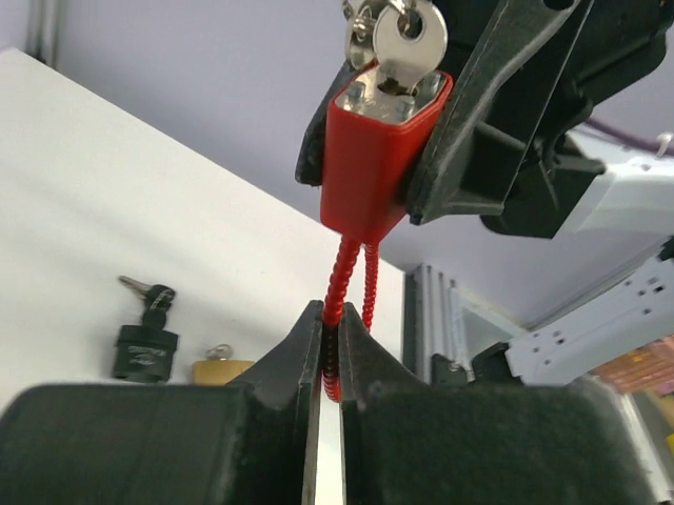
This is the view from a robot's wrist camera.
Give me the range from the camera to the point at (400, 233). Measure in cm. 77.9cm from the camera.
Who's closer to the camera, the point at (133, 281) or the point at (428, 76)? The point at (428, 76) sits closer.
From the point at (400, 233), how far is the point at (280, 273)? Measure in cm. ~28.6cm
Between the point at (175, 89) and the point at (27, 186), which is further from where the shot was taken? The point at (175, 89), I'd say.
